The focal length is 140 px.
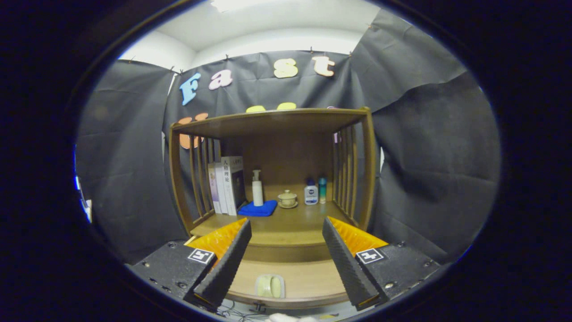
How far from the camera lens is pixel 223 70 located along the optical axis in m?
0.913

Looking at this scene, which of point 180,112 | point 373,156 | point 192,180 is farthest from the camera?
point 180,112

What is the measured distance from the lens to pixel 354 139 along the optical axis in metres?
0.398

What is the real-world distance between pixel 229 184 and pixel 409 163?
870mm

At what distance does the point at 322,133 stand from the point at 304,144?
0.337 ft

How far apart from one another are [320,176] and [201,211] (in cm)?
54.0

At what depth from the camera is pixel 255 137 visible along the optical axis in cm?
65.3

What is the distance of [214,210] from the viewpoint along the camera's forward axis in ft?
1.726

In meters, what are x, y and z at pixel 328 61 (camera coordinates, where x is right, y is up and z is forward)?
(0.335, 1.011, 0.898)

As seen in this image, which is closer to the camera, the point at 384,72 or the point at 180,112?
the point at 384,72

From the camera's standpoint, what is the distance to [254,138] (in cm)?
65.4

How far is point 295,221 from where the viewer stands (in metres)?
0.481

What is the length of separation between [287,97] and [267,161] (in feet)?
2.058

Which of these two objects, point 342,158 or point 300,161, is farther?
point 300,161

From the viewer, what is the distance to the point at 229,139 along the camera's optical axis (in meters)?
0.654

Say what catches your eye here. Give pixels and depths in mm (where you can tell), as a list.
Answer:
- saucer (292, 206): 593 mm
- top shelf (273, 120): 372 mm
- folded blue cloth (258, 210): 544 mm
- drawer (313, 280)
- white pump bottle (257, 190): 623 mm
- wooden cabinet (364, 170)

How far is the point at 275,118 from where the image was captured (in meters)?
0.353

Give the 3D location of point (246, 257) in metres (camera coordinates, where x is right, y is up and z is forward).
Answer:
(-0.142, -0.349, 0.347)
